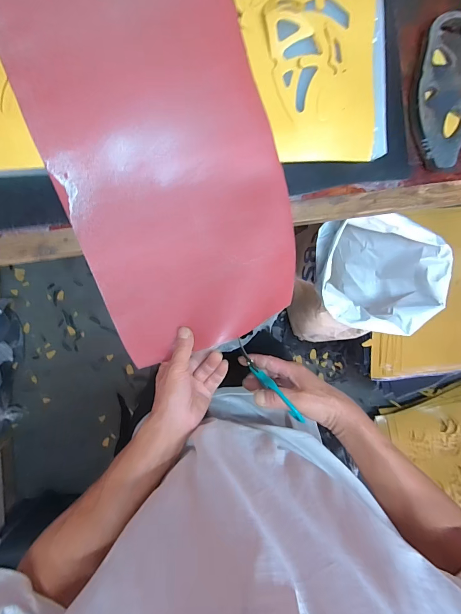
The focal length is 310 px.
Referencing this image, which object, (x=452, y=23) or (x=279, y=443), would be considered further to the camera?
(x=452, y=23)

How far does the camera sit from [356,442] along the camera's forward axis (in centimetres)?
42.0

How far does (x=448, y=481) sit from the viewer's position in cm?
151.5

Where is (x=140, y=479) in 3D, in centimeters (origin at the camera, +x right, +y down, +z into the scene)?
(-11.0, 20.6, 37.2)

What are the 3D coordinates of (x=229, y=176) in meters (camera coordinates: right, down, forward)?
(-0.004, -0.187, 0.445)

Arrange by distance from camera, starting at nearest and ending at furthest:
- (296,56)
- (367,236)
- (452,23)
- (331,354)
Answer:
1. (296,56)
2. (452,23)
3. (367,236)
4. (331,354)

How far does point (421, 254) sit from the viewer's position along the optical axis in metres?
0.971

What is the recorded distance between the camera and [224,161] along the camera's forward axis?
44.1 cm

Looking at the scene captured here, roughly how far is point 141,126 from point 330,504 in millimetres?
496

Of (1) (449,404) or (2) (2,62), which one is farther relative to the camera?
(1) (449,404)

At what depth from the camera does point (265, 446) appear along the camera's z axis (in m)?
0.409

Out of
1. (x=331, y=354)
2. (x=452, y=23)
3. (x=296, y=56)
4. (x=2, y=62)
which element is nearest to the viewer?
(x=2, y=62)

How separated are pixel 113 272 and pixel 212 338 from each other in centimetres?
17.7

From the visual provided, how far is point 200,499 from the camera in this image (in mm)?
304

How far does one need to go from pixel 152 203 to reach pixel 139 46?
20.9 cm

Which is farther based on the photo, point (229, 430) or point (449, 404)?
point (449, 404)

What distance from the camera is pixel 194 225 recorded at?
454 millimetres

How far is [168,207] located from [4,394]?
1.245 m

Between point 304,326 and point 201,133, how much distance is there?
3.035 ft

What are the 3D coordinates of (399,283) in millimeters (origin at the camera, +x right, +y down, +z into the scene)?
(547, -80, 1083)

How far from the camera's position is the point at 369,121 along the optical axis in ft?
1.590

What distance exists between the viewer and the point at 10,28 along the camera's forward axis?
0.374 m

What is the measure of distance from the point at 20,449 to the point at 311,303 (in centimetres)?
134.3
